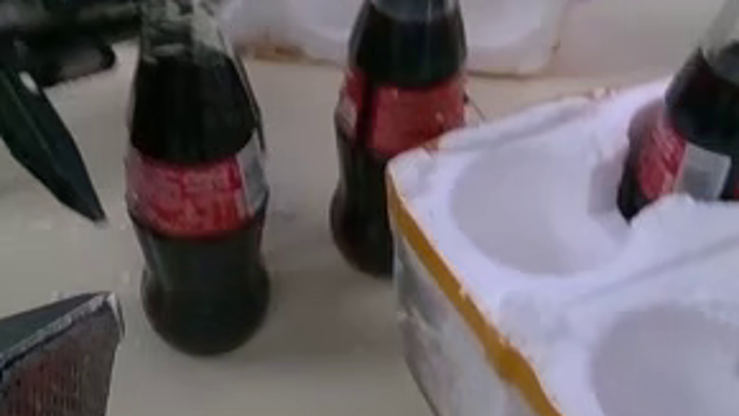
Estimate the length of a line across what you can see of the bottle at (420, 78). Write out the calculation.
Actual size: about 4.8 cm
Opposite edges: (347, 64), (462, 87)
Apparent size = sqrt((462 - 347)^2 + (87 - 64)^2) = 117 px
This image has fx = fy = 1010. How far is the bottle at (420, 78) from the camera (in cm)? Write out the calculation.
Depth = focal length * actual size / apparent size = 1010 * 4.8 / 117 = 41.4 cm
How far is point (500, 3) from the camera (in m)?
0.54
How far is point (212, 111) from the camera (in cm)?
35.8
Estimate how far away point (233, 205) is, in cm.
38.1
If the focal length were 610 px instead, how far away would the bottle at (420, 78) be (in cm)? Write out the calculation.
Depth = focal length * actual size / apparent size = 610 * 4.8 / 117 = 25.0 cm
